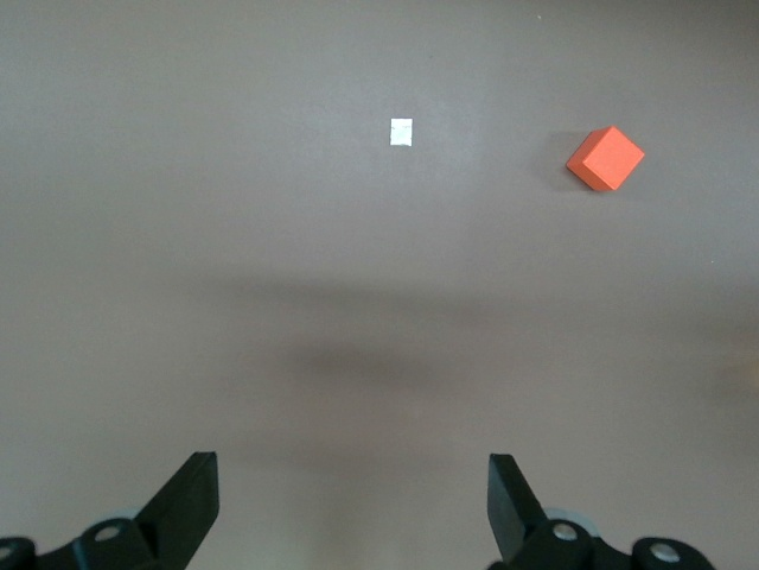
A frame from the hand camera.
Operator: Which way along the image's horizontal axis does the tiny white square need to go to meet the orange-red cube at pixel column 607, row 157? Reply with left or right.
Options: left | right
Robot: right
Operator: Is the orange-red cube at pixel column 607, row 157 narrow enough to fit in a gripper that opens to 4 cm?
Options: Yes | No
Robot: No
